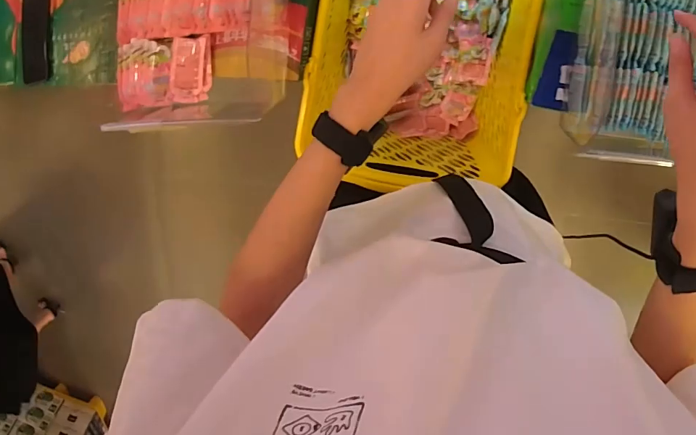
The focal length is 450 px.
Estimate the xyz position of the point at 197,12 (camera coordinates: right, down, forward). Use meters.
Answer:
(-0.203, -0.243, 0.489)

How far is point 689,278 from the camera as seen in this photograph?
279mm

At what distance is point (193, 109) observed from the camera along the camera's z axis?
1.881 ft

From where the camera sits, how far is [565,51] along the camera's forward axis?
0.491 metres

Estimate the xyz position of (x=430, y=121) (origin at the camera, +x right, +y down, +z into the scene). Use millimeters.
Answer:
(143, -171, 772)

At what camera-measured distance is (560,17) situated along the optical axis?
47.7 centimetres

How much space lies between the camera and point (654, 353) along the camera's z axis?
338 mm

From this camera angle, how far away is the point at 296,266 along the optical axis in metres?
0.412

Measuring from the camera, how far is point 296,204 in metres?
0.396

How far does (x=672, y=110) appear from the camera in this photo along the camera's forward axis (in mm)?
263

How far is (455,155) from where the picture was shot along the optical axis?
27.67 inches
